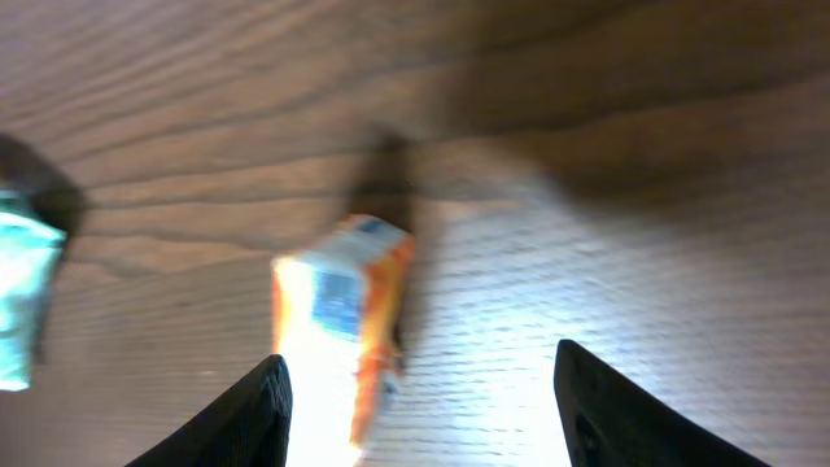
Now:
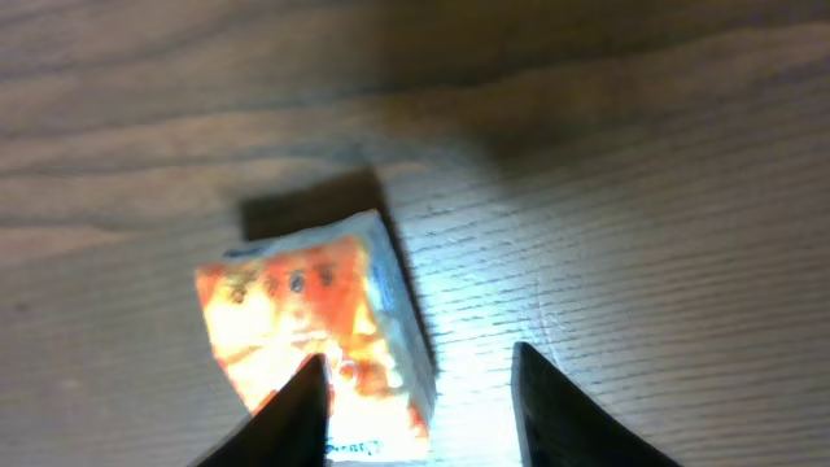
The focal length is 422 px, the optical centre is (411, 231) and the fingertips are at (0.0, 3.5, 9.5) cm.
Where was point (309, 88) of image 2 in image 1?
[408, 133]
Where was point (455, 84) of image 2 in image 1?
[542, 128]
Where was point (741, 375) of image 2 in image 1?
out of view
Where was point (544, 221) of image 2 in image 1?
[633, 263]
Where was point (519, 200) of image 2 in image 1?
[605, 240]
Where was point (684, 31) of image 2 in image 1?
[797, 69]
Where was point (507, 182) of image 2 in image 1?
[593, 222]
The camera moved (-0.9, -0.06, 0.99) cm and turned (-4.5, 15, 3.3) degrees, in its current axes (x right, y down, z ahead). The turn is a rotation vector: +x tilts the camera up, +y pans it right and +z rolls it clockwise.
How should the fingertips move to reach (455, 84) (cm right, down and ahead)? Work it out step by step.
Same point in image 1: (542, 128)
Lens distortion: small
With the camera's turn undone = (542, 128) rotated by (4.5, -15, -3.3) degrees = (422, 93)
Disparity in x = 422 - 455 = -33 px
Pixels from centre = 422 - 411 = 11 px
Depth = (focal length * move right - pixels from centre * move ahead) / disparity = (422 * (-0.9) - 11 * 0.99) / (-33) = (-379.8 - 10.89) / (-33) = -390.69 / (-33) = 11.8 cm
Right of the camera = (x - centre x) * depth / focal length = (455 - 411) * 11.8 / 422 = 1.2 cm
Down from the camera = (y - centre y) * depth / focal length = (84 - 231) * 11.8 / 422 = -4.1 cm
Offset = (right, down, depth) - fingertips = (1.2, -4.1, 11.8) - (0.0, 3.5, 9.5) = (1.2, -7.6, 2.3) cm
Between the fingers? no
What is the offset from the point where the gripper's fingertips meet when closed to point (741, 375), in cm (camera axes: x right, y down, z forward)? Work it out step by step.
Same point in image 1: out of view, so can't triangulate
Estimated depth ≈ 14.1 cm
Right of the camera ≈ 11.2 cm
Down from the camera ≈ 4.9 cm
Offset = (right, down, depth) - fingertips = (11.2, 4.9, 14.1) - (0.0, 3.5, 9.5) = (11.2, 1.4, 4.6) cm
Between the fingers? no
